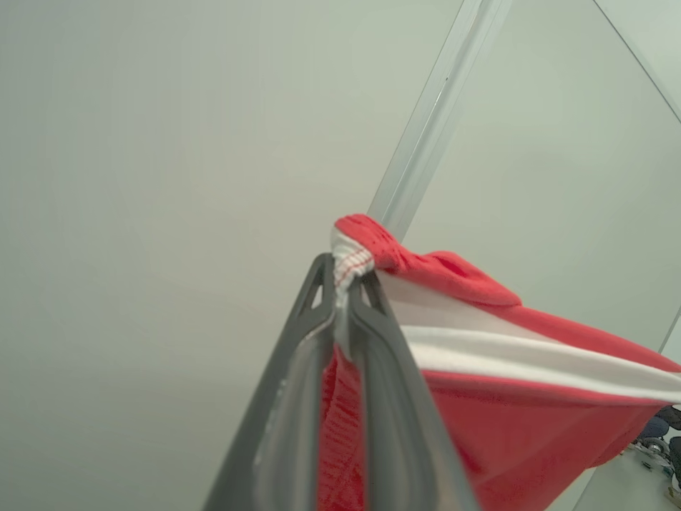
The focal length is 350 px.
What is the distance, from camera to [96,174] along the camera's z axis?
0.318 meters

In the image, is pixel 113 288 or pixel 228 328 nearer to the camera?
pixel 113 288

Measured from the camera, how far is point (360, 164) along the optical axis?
443 millimetres

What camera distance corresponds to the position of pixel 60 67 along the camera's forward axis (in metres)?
0.284

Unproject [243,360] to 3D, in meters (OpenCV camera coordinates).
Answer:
(-0.123, 0.133, 0.442)

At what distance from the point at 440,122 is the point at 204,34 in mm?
314

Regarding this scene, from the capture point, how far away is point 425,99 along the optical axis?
0.465m

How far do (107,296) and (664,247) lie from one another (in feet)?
3.764

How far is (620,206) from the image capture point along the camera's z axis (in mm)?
745

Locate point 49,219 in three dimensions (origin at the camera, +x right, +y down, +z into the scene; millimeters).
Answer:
(-274, -34, 311)

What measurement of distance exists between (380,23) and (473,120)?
0.195 meters

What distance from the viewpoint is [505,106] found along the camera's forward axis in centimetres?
52.8

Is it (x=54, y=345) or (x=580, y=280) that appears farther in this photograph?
(x=580, y=280)

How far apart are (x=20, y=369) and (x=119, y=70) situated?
313 millimetres

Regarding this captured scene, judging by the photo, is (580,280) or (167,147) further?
(580,280)

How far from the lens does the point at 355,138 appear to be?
1.417ft

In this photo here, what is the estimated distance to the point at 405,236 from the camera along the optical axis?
1.645 feet
